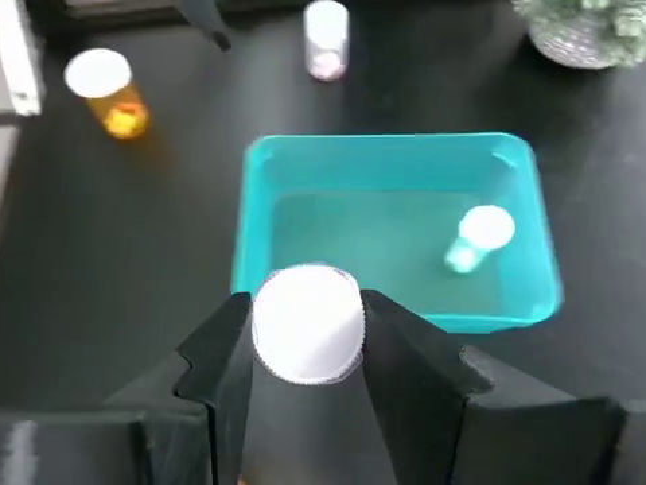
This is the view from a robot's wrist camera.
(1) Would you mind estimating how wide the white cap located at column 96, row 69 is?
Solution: About 50 mm across.
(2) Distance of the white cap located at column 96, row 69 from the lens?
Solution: Its depth is about 347 mm.
